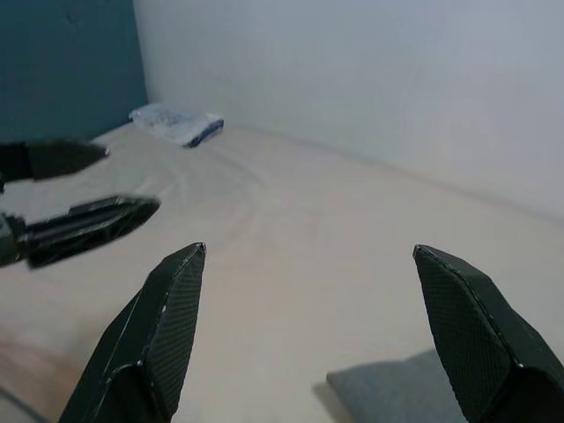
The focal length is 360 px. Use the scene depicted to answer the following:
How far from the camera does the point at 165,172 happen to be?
2.825 ft

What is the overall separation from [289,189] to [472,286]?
725mm

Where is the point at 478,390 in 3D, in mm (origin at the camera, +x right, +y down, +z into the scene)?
(42, 39, 75)

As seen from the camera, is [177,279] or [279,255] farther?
[279,255]

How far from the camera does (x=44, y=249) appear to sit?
175mm

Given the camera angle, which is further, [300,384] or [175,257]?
[300,384]

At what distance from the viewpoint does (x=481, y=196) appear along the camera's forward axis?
0.840 metres

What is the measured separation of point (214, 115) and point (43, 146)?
2.854 feet

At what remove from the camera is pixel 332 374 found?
14.93 inches

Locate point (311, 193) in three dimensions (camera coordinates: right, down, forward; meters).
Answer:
(0.069, -0.027, 0.800)

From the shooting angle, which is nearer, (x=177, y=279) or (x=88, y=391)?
(x=88, y=391)

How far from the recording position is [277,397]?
16.32 inches

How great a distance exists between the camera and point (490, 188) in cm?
84.0

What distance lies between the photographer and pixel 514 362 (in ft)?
0.214

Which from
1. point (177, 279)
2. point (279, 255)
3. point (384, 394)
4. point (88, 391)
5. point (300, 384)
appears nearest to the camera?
point (88, 391)

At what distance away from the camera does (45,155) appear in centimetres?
24.6

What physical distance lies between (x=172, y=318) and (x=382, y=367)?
363mm

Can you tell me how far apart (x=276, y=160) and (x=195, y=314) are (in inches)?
32.03

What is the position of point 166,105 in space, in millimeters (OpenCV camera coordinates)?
(-368, -321, 1140)

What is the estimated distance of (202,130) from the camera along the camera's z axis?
3.348 feet

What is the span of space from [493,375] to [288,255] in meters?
0.551

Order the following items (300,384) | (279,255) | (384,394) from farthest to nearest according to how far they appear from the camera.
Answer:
(279,255) → (300,384) → (384,394)
